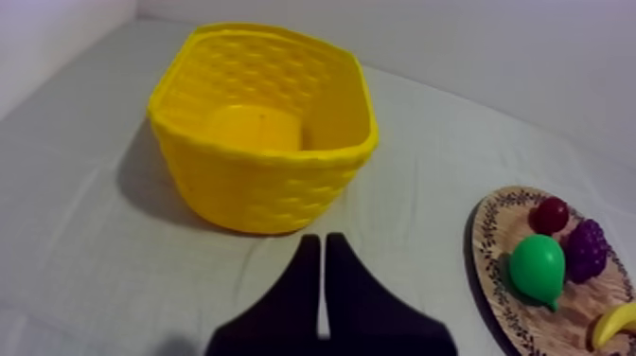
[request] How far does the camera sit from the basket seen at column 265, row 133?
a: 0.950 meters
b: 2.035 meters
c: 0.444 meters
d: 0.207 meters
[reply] c
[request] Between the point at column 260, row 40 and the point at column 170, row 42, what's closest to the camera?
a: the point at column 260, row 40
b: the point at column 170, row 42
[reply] a
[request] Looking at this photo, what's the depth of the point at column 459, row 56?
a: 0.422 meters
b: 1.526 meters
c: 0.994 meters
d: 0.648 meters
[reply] d
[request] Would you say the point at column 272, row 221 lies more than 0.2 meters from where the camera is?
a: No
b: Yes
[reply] b
